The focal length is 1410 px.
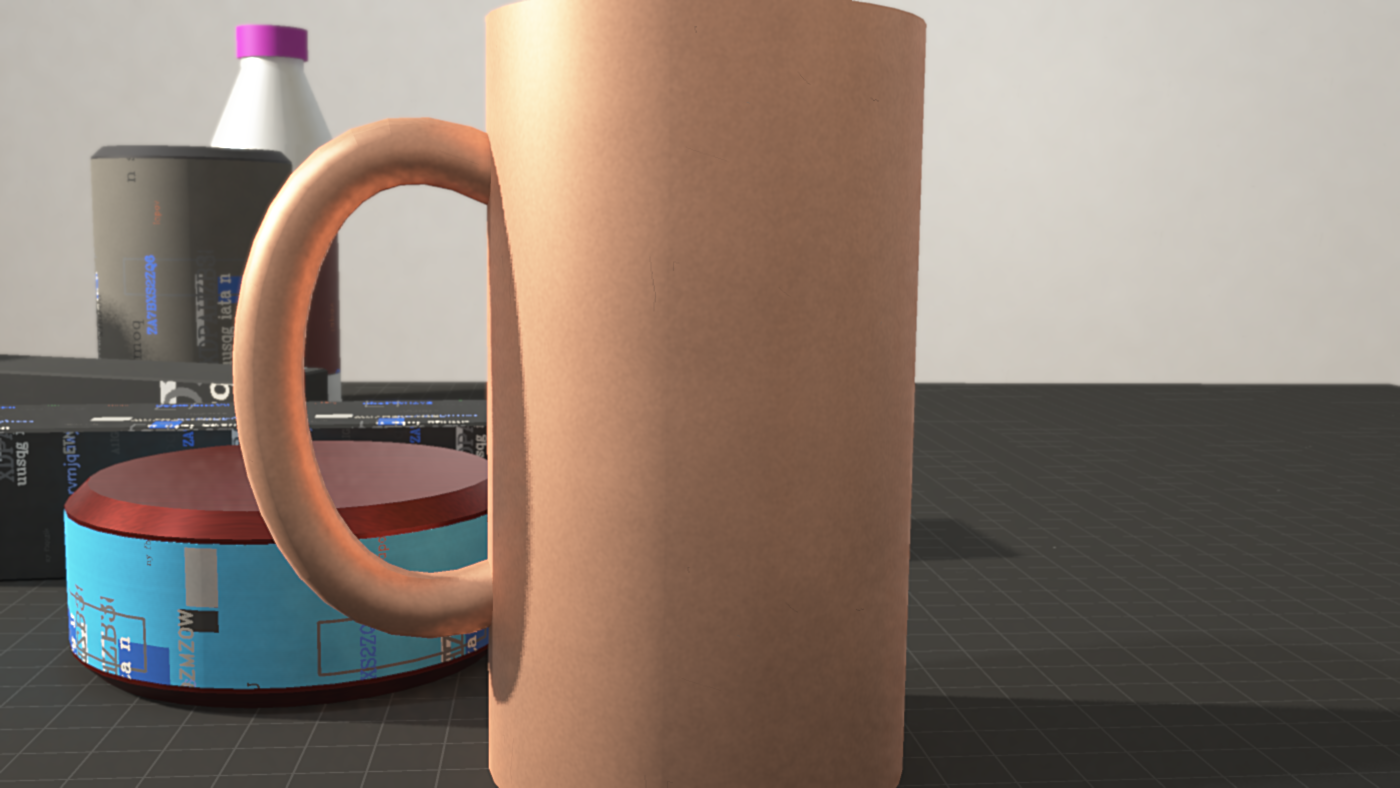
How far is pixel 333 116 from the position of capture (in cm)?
307.5

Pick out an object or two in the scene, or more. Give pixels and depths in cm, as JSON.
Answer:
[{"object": "mug", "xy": [652, 388], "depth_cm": 18.7}]

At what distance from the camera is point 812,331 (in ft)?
0.621

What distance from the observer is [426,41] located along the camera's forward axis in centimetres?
296.4

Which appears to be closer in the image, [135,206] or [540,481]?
[540,481]

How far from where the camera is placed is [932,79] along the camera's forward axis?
2.564 metres

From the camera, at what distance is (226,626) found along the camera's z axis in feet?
0.786

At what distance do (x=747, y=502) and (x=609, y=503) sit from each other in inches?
0.74

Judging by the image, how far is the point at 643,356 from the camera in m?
0.187

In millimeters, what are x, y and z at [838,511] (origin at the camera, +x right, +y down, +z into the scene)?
(19, 16, 195)

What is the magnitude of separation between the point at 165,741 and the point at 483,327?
109.77 inches

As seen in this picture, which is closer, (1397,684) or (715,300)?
(715,300)

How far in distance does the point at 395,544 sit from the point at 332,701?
3.0 centimetres

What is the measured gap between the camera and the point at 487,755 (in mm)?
226

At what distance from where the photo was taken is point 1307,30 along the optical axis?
231.8 centimetres

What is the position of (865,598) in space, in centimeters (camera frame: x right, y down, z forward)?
(2.4, 2.9, 20.1)

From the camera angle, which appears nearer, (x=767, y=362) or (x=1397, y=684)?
(x=767, y=362)

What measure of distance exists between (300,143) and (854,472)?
0.462 metres
